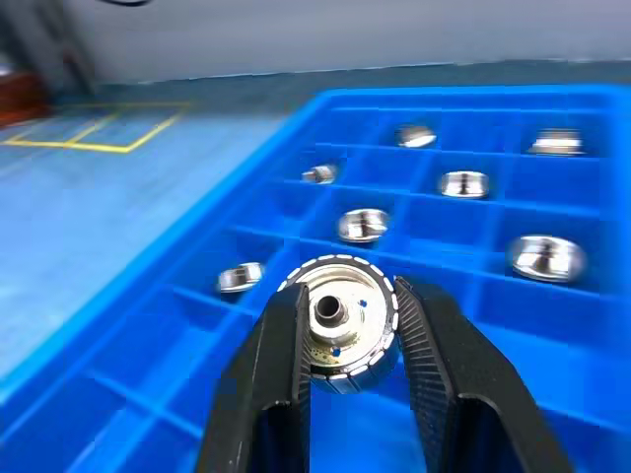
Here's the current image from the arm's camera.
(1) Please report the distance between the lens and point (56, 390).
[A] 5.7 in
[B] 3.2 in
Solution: A
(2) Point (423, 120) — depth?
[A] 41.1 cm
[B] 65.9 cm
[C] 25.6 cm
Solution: C
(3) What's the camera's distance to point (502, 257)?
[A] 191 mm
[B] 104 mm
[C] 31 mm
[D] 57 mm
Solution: A
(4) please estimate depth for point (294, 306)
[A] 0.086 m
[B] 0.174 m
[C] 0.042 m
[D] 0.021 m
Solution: A
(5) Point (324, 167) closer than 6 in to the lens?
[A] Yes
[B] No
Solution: B
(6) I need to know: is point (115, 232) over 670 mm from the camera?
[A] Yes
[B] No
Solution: B
